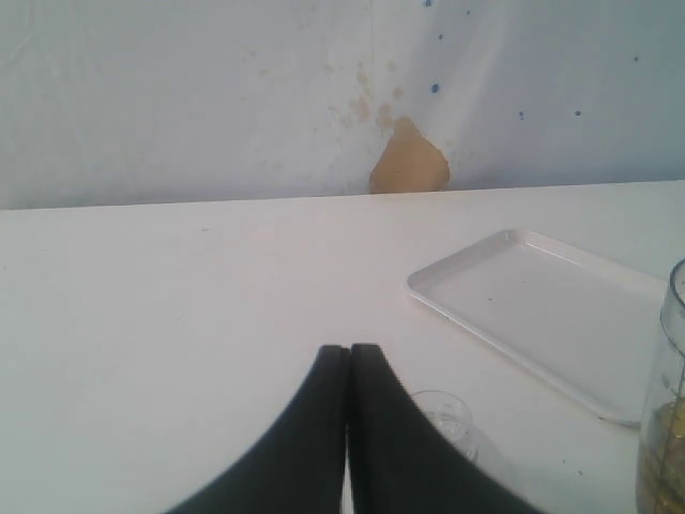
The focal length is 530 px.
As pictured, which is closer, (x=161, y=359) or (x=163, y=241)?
(x=161, y=359)

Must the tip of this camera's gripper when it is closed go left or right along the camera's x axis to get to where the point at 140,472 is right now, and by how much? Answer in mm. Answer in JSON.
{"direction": "left", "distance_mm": 126}

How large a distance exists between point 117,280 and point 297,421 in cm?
52.6

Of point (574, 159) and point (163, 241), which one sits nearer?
point (163, 241)

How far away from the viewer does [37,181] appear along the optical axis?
2.486 feet

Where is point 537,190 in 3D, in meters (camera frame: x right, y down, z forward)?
(0.263, -0.058, 0.706)

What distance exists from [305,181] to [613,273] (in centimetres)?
41.9

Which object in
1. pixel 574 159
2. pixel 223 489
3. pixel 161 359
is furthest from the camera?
pixel 574 159

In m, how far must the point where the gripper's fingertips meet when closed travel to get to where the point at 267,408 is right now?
0.275

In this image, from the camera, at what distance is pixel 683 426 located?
0.232m

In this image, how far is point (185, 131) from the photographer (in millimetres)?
720

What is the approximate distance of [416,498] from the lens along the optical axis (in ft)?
0.203

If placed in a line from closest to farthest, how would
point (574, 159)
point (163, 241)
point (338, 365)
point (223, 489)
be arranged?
1. point (223, 489)
2. point (338, 365)
3. point (163, 241)
4. point (574, 159)

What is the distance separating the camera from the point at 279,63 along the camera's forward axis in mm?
681

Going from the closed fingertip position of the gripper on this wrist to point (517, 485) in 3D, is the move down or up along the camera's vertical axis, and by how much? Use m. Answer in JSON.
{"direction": "down", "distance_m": 0.113}

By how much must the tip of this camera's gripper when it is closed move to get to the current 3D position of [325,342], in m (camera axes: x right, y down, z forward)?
(-0.014, 0.058, 0.317)

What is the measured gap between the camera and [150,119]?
711 millimetres

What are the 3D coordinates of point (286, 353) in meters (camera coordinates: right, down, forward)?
(-0.044, 0.097, 0.426)

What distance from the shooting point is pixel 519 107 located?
69.2 centimetres

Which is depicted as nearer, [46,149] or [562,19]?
[562,19]

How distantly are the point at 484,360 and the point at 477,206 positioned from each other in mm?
306

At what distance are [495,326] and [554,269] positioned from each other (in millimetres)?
120

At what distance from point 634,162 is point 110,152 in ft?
2.352

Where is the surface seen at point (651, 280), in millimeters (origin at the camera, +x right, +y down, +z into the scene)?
(274, 41, 470)

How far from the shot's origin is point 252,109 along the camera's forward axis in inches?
27.90

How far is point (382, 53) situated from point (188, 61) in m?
0.247

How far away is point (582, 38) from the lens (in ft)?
2.115
